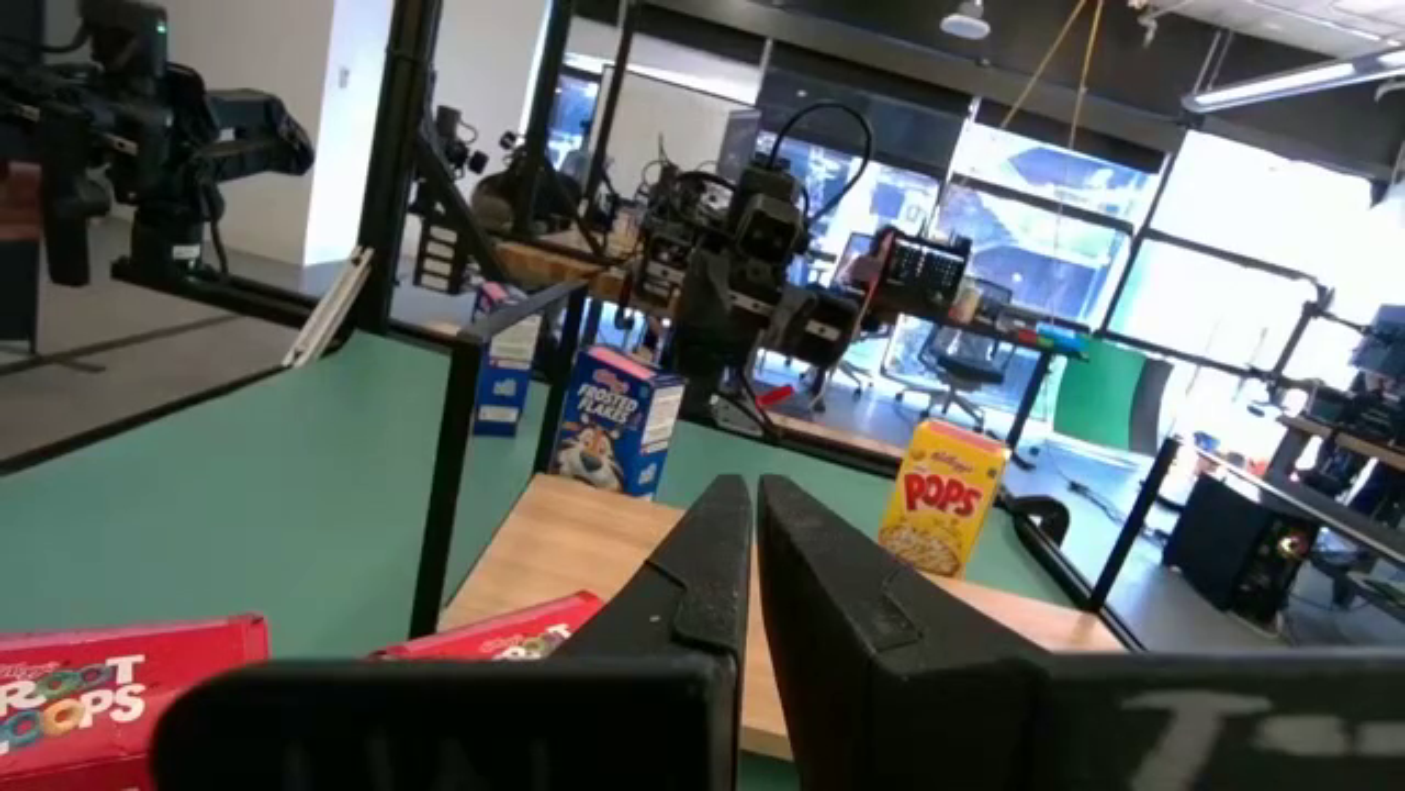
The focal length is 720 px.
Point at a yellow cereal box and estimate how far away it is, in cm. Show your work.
Position in the image: (953, 464)
Endpoints: (899, 483), (984, 513)
Apparent size = sqrt((984 - 899)**2 + (513 - 483)**2) = 90 px
Physical size ~ 6.7 cm
Distance from the camera = focal length * physical size / apparent size = 720 * 6.7 / 90 = 53.6 cm
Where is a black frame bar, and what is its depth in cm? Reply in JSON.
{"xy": [475, 337], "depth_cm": 26.2}
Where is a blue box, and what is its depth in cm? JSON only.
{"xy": [622, 396], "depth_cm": 50.0}
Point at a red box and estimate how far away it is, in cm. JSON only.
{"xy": [95, 680], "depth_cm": 15.9}
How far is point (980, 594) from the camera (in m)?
0.486
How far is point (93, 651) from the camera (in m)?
0.165
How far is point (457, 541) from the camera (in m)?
0.451
